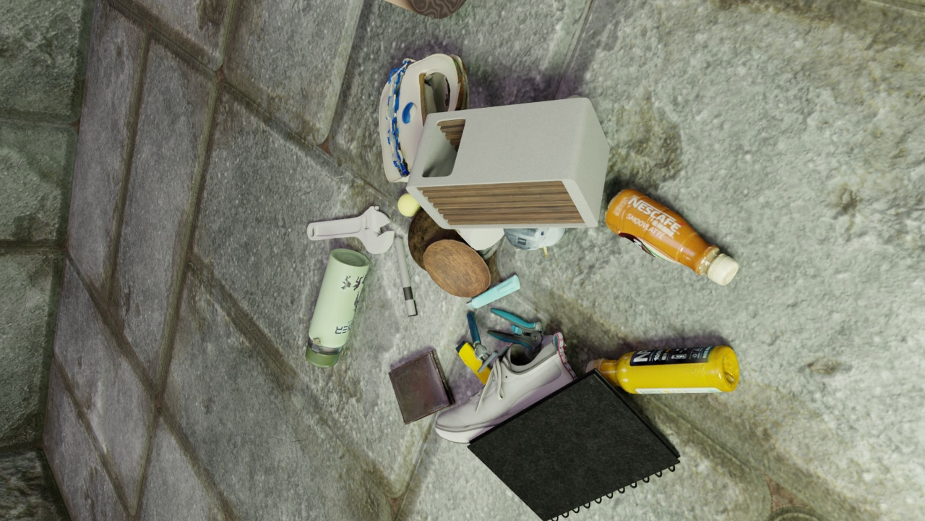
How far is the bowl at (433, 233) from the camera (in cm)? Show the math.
Edge pixels: (420, 208), (424, 269)
Real size across the view: about 10.0 cm
Size in pixels = sqrt((424 - 420)^2 + (269 - 208)^2) = 61 px
Focal length: about 660 px
Depth = focal length * real size / size in pixels = 660 * 10.0 / 61 = 108.2 cm
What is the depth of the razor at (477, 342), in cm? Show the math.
Edge pixels: (471, 311), (482, 372)
Real size across the view: about 9.3 cm
Size in pixels = sqrt((482 - 471)^2 + (372 - 311)^2) = 62 px
Depth = focal length * real size / size in pixels = 660 * 9.3 / 62 = 99.0 cm
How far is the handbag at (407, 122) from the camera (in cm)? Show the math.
Edge pixels: (463, 63), (382, 161)
Real size across the view: about 19.8 cm
Size in pixels = sqrt((463 - 382)^2 + (161 - 63)^2) = 127 px
Depth = focal length * real size / size in pixels = 660 * 19.8 / 127 = 102.9 cm
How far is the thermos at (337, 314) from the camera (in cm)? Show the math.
Edge pixels: (352, 249), (317, 366)
Real size across the view: about 23.3 cm
Size in pixels = sqrt((352 - 317)^2 + (366 - 249)^2) = 122 px
Depth = focal length * real size / size in pixels = 660 * 23.3 / 122 = 126.0 cm
